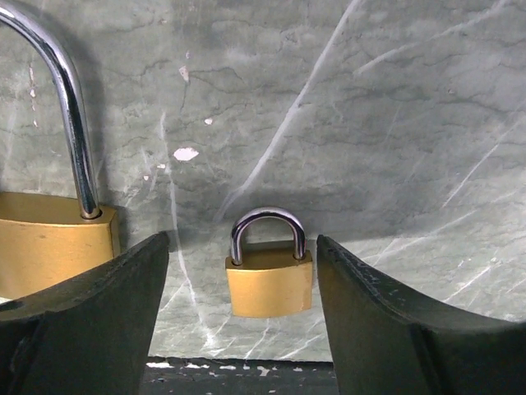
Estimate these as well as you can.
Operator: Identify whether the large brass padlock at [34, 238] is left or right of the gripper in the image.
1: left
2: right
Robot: 1
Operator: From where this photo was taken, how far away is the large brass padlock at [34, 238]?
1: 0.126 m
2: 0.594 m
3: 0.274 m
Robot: 1
